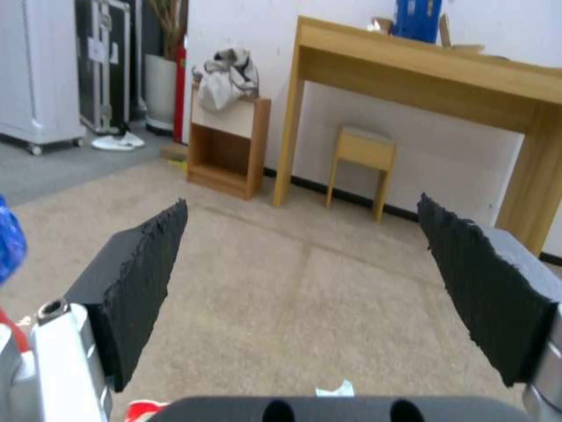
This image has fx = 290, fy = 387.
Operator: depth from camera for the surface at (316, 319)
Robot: around 96.4 cm
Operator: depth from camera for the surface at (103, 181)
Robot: around 154.2 cm
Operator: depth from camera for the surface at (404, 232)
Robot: around 177.2 cm
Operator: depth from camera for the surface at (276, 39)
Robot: around 201.0 cm
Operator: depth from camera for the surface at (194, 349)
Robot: around 77.2 cm
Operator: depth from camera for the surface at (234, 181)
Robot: around 170.0 cm
